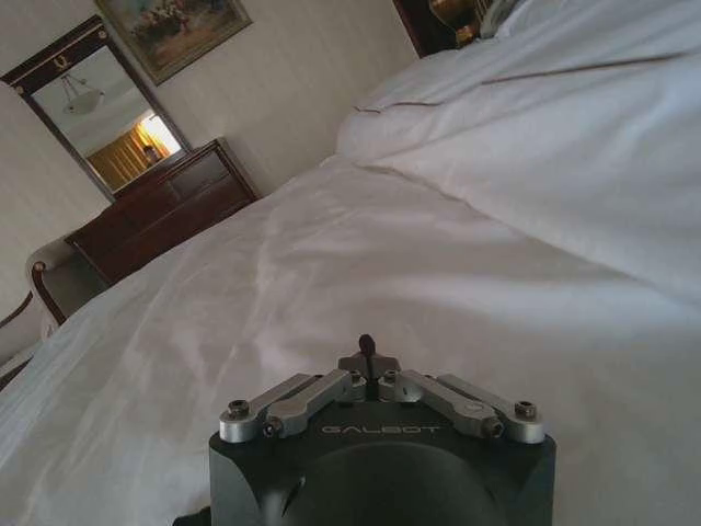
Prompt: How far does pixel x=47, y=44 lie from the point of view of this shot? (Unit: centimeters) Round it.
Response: Maybe 280 centimeters.

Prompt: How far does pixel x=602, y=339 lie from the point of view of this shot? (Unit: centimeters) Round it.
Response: Maybe 24 centimeters.

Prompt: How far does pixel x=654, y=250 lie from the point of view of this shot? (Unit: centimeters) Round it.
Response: Maybe 23 centimeters.

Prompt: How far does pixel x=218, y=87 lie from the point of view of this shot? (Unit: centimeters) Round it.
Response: Maybe 306 centimeters.

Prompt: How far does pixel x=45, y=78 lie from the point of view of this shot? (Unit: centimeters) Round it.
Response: Maybe 282 centimeters.

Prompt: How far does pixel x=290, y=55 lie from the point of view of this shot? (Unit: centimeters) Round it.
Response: Maybe 308 centimeters.

